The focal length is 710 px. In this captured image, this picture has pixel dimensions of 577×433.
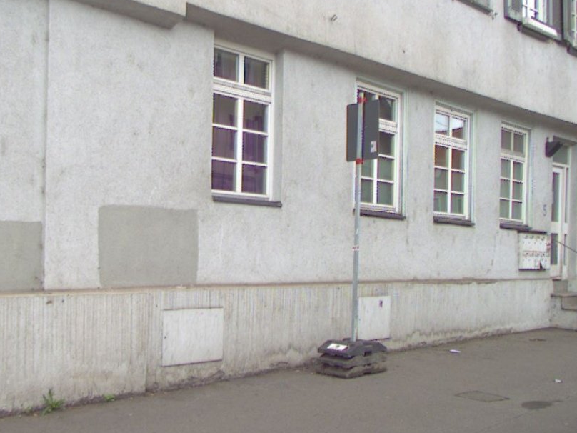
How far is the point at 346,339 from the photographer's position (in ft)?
26.2

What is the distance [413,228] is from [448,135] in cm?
171

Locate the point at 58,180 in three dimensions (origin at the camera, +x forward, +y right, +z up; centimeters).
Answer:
(587, -197, 31)

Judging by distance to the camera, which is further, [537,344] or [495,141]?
[495,141]

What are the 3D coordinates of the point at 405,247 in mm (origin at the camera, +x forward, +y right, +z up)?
(10119, 1544, -419)

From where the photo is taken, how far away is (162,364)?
21.5 feet

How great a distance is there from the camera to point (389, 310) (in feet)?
31.4

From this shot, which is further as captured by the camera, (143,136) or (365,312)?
(365,312)

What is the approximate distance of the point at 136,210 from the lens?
649 centimetres

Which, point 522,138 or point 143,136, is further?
point 522,138

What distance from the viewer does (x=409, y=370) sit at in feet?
27.0

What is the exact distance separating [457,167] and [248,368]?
539 cm

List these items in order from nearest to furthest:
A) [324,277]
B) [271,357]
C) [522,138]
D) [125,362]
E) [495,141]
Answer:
[125,362]
[271,357]
[324,277]
[495,141]
[522,138]

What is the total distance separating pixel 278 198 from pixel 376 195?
6.79ft

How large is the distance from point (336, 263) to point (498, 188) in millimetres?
4377

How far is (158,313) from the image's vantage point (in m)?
6.55

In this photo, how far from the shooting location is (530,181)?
13.4 metres

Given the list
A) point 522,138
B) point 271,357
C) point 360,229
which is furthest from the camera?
point 522,138

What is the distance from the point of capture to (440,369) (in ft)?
27.5

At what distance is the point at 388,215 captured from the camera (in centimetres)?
984

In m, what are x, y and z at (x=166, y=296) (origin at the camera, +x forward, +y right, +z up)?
(6.64, -1.16, -0.73)

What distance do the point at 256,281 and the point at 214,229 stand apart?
0.79 m

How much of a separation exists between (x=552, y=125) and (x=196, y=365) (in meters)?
9.29
